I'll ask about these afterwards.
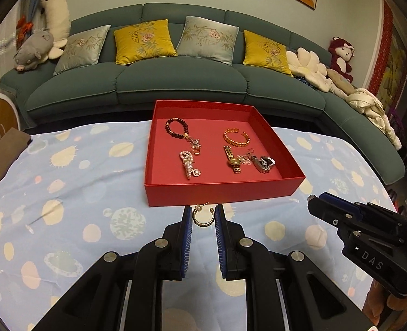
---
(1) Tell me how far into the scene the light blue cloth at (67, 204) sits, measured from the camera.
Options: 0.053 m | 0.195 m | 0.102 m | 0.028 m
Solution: 0.195 m
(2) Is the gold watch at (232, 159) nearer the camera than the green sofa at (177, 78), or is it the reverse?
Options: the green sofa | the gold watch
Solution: the gold watch
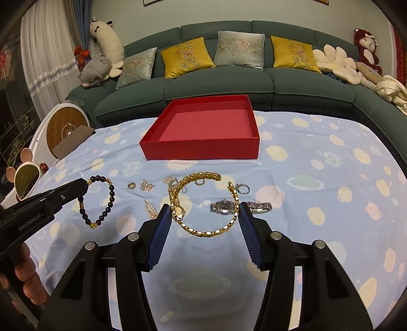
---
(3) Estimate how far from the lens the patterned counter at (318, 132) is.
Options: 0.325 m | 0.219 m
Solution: 0.325 m
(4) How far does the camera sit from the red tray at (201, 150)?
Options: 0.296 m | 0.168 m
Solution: 0.296 m
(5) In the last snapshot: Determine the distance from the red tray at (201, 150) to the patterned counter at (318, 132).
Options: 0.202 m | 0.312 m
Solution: 0.312 m
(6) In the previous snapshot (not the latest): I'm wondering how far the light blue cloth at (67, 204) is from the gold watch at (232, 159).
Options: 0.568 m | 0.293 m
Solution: 0.293 m
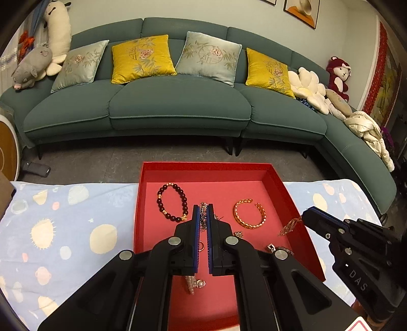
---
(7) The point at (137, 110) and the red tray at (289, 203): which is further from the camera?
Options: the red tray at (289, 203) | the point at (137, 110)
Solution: the point at (137, 110)
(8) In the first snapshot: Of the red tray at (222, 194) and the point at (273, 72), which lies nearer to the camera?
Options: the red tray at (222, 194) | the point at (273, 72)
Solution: the red tray at (222, 194)
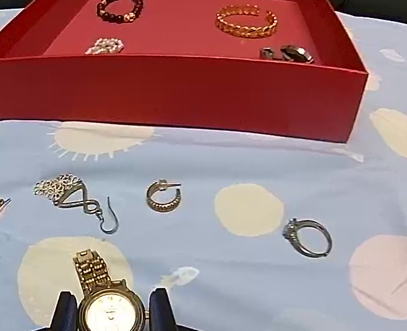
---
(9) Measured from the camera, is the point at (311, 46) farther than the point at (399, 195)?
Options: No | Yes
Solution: Yes
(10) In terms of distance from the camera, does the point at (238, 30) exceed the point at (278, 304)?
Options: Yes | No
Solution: Yes
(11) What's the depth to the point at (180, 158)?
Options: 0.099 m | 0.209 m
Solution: 0.209 m
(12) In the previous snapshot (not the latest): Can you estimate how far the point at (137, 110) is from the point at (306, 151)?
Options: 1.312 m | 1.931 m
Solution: 1.312 m
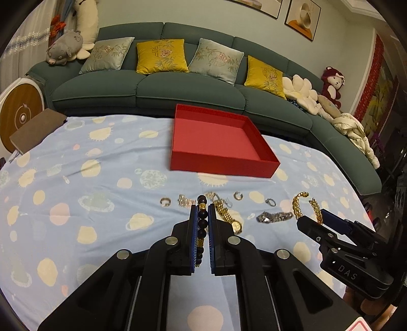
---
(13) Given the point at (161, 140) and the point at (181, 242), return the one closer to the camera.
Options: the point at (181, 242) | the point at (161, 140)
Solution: the point at (181, 242)
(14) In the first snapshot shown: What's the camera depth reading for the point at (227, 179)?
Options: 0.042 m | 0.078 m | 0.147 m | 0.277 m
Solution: 0.277 m
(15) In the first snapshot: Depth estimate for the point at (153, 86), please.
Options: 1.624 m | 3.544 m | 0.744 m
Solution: 0.744 m
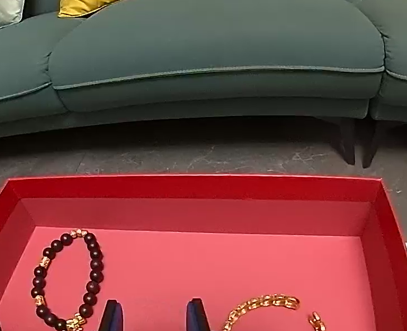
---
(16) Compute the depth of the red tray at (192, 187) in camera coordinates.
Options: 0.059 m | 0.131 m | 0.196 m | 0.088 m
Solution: 0.196 m
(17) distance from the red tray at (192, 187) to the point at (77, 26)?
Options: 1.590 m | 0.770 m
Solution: 0.770 m
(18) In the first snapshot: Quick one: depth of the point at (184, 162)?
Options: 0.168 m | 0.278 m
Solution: 0.278 m
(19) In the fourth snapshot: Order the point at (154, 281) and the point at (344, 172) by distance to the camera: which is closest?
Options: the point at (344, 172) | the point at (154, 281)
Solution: the point at (154, 281)
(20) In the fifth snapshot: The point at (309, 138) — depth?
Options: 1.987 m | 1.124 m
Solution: 1.124 m
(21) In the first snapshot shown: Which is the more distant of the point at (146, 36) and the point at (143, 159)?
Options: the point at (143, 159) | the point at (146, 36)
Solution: the point at (146, 36)
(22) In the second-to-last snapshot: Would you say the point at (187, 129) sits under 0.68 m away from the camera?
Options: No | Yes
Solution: Yes
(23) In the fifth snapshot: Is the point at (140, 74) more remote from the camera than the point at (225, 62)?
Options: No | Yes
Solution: No
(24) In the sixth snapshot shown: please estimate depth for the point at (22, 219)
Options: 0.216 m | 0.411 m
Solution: 0.216 m
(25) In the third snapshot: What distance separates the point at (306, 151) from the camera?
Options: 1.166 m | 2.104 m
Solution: 1.166 m
